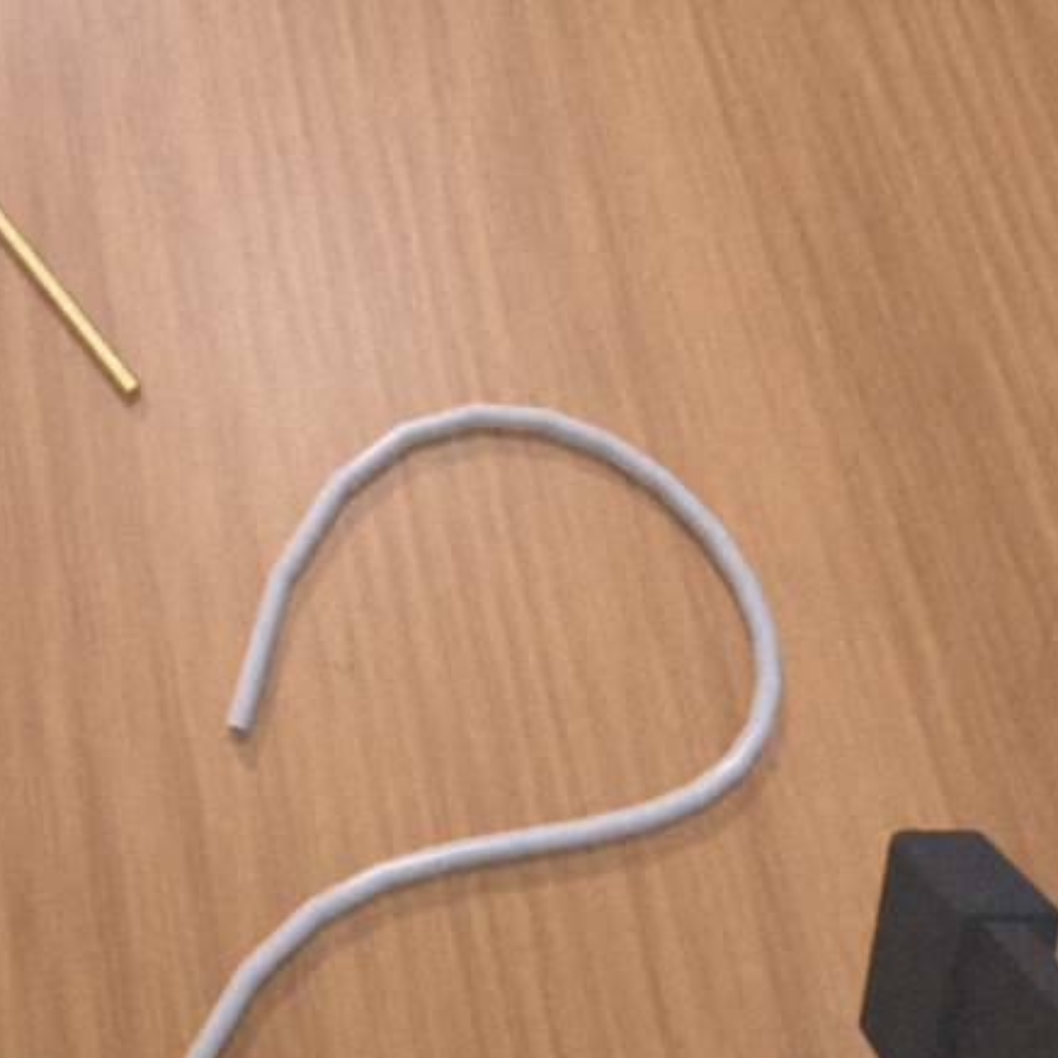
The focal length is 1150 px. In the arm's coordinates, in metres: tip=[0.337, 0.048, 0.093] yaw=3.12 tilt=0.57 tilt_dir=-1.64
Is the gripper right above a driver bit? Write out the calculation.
Driver bit: at (18, 243)
Spot straight below the gripper: (353, 918)
Gap right in the image ≈ -0.056 m
Gap up in the image ≈ 0.103 m
Image right, in the arm's axes = (cos(yaw), sin(yaw)) = (cos(3.12), sin(3.12)) = (-1.000, 0.022)
Image up, in the arm's axes = (-sin(yaw), cos(yaw)) = (-0.022, -1.000)
Move = gap right × image right + gap up × image up = -0.056 × (-1.000, 0.022) + 0.103 × (-0.022, -1.000) = (0.054, -0.104) m
New position = tip + move = (0.337, 0.048) + (0.054, -0.104) = (0.391, -0.056) m
Length of the move = √(0.054² + (-0.104)²) = 0.117 m
Lined up (within 0.02 m)? 0.117 ≥ 0.02, so no
